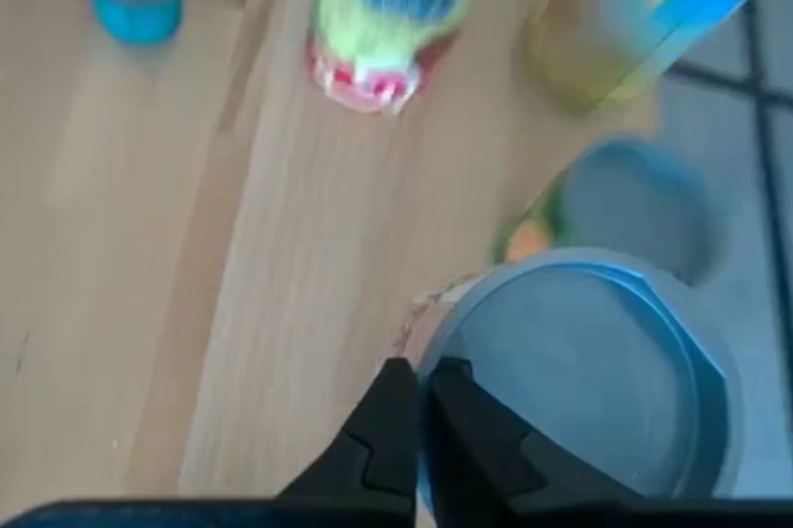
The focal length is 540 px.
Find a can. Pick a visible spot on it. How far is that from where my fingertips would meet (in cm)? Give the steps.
Where the fingertips would meet: at (406, 392), depth ≈ 10.9 cm
Can: at (380, 41), depth ≈ 20.7 cm
Forward = object depth - fingertip depth = 20.7 - 10.9 = 9.8 cm
Right of the fingertips ≈ 0.0 cm
Down from the fingertips ≈ -11.8 cm
Straight-line distance = √(forward² + right² + down²) = √(9.8² + 0.0² + (-11.8)²) = 15.3 cm
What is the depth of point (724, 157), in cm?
170.6
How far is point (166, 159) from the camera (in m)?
0.374
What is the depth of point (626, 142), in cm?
20.1
